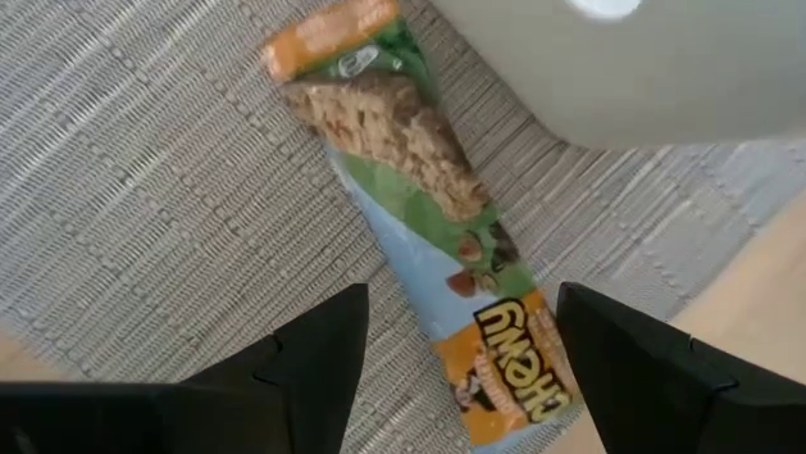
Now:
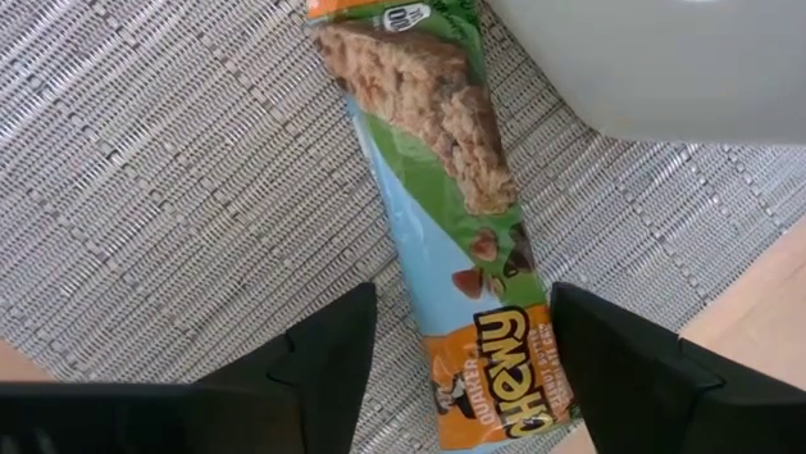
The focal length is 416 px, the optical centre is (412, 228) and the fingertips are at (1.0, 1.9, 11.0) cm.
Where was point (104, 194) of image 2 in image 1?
[118, 214]
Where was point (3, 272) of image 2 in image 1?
[27, 287]
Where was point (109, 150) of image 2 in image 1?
[123, 175]
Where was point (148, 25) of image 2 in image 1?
[158, 64]
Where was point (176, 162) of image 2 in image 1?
[182, 183]
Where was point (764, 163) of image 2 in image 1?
[731, 166]
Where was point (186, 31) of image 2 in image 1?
[192, 68]
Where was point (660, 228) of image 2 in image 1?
[636, 231]
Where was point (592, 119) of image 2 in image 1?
[561, 131]
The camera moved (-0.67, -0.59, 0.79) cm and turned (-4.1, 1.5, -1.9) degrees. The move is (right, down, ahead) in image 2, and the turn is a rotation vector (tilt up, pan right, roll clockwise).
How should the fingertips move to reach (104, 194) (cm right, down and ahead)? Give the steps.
Same point in image 1: (118, 214)
Lens distortion: small
Without the rotation = (118, 214) rotated by (4.1, -1.5, 1.9) degrees = (101, 173)
Parallax in y = 173 - 194 = -21 px
Pixels from centre = 173 - 228 = -55 px
Depth = (focal length * move down - pixels from centre * move ahead) / parallax = (416 * (-0.59) - (-55) * 0.79) / (-21) = (-245.44 - (-43.45)) / (-21) = -201.99 / (-21) = 9.6 cm
Right of the camera = (x - centre x) * depth / focal length = (104 - 412) * 9.6 / 416 = -7.1 cm
Down from the camera = (y - centre y) * depth / focal length = (194 - 228) * 9.6 / 416 = -0.8 cm
From the fingertips = (right, down, depth) - fingertips = (-7.1, -0.8, 9.6) - (1.0, 1.9, 11.0) = (-8.1, -2.7, -1.4) cm
Between the fingers? no
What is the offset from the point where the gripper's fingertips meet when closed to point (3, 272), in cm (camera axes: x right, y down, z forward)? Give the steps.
Same point in image 1: (27, 287)
Lens distortion: small
Without the rotation = (27, 287) rotated by (4.1, -1.5, 1.9) degrees = (8, 245)
Parallax in y = 245 - 272 = -27 px
Pixels from centre = 245 - 228 = 17 px
Depth = (focal length * move down - pixels from centre * move ahead) / parallax = (416 * (-0.59) - 17 * 0.79) / (-27) = (-245.44 - 13.43) / (-27) = -258.87 / (-27) = 9.6 cm
Right of the camera = (x - centre x) * depth / focal length = (3 - 412) * 9.6 / 416 = -9.4 cm
Down from the camera = (y - centre y) * depth / focal length = (272 - 228) * 9.6 / 416 = 1.0 cm
From the fingertips = (right, down, depth) - fingertips = (-9.4, 1.0, 9.6) - (1.0, 1.9, 11.0) = (-10.4, -0.9, -1.4) cm
Between the fingers? no
